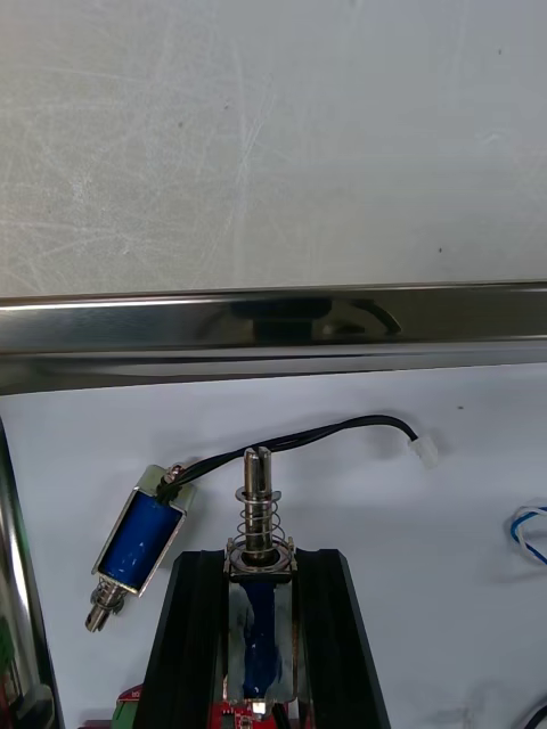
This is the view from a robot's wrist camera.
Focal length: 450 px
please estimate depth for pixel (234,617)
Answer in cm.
Depth: 9.3 cm.
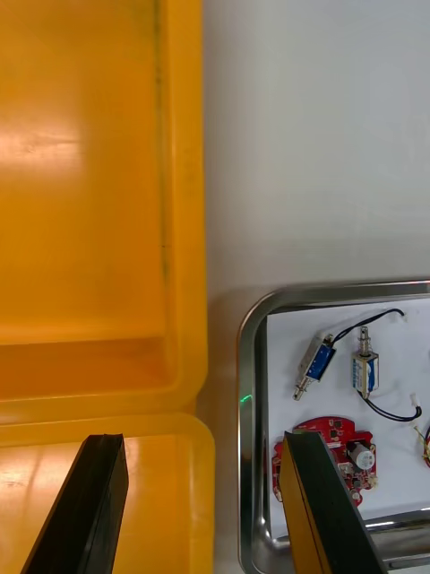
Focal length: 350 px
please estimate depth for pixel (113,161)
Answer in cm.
Depth: 22.9 cm.
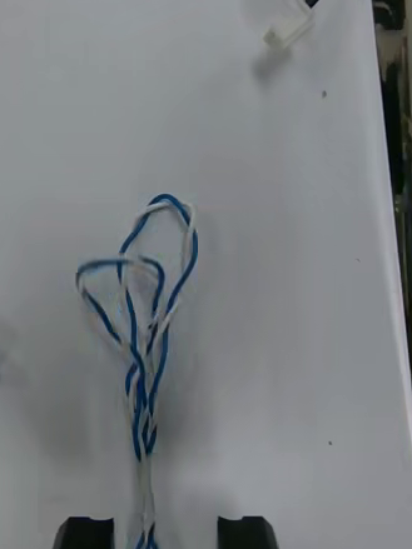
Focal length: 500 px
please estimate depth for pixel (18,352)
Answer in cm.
Depth: 11.1 cm.
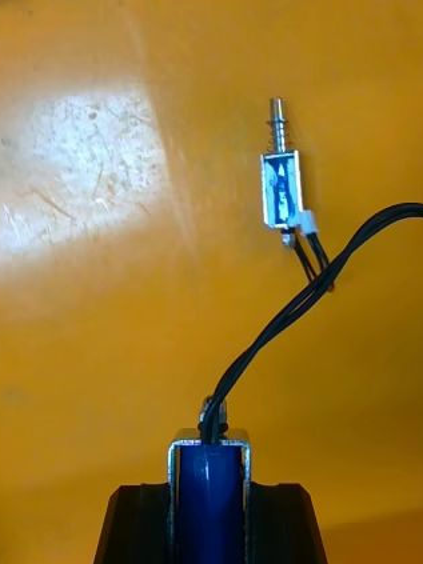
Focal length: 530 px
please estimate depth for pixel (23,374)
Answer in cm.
Depth: 24.5 cm.
